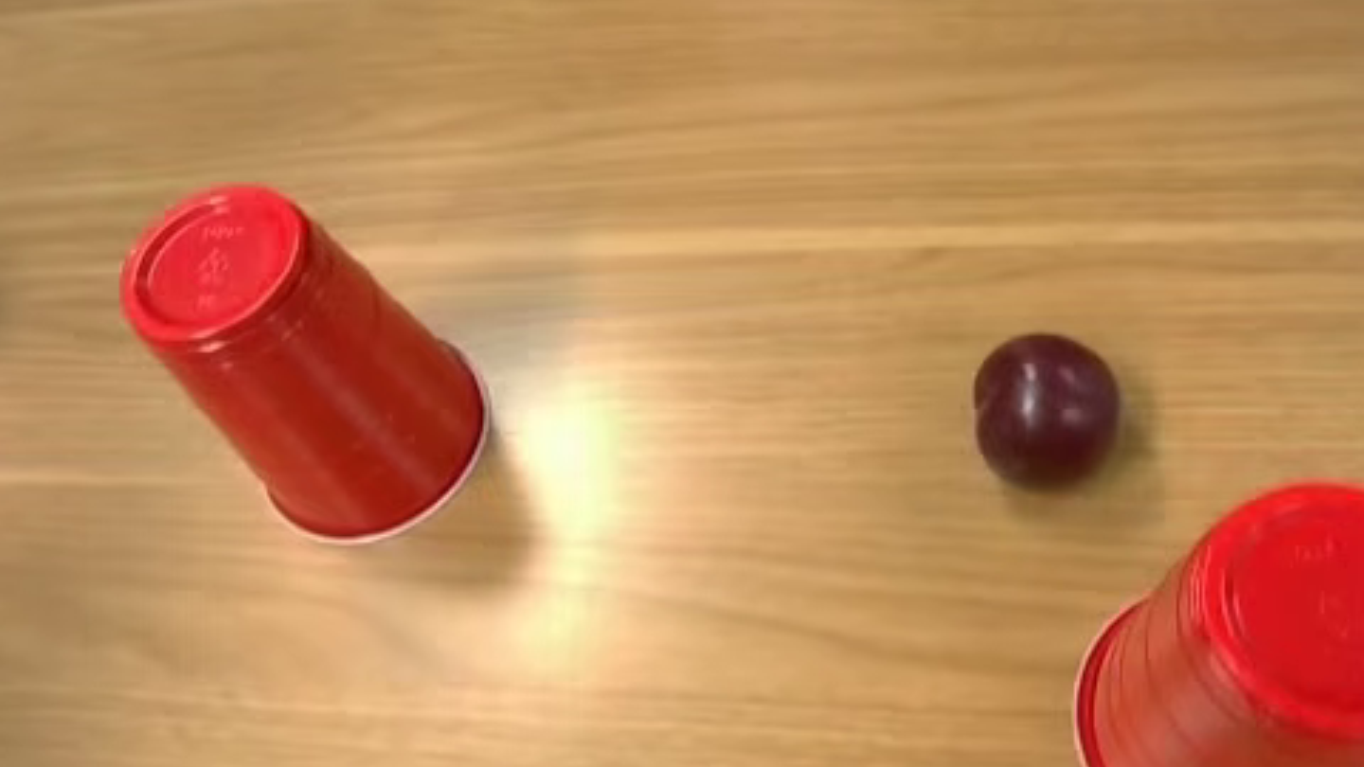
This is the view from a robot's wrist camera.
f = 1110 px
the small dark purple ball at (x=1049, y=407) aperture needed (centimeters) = 4.9
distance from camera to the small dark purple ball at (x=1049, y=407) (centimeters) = 36.3
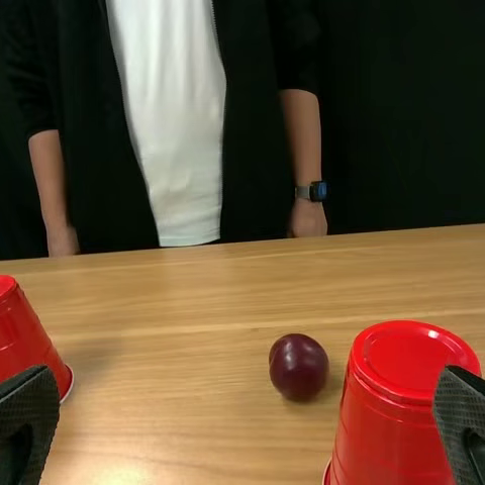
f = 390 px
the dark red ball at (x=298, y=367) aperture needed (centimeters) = 4.9
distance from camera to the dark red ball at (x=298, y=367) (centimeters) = 31.5
